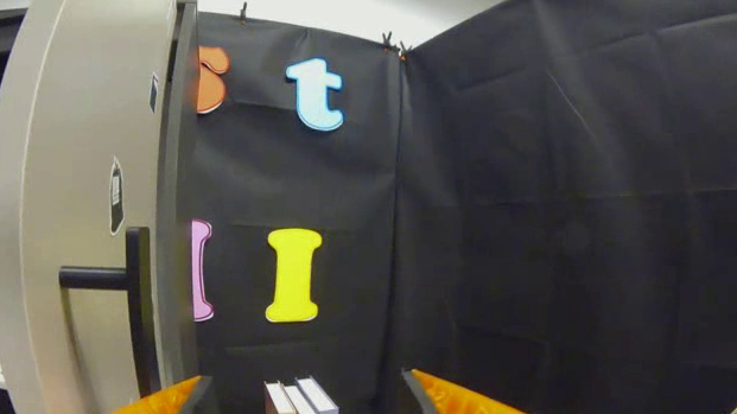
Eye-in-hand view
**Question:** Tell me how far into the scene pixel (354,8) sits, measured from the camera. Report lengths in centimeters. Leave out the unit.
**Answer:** 132.7

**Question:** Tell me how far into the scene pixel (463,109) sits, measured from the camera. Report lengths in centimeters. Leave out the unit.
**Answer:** 105.1

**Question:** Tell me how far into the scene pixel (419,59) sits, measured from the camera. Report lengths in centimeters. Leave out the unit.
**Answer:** 125.9

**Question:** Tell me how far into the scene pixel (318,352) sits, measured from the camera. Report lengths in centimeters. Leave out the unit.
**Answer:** 108.5

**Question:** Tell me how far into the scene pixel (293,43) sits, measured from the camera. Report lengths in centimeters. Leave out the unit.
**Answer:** 115.3

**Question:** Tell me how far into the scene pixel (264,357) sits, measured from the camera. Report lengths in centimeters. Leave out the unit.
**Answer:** 100.1

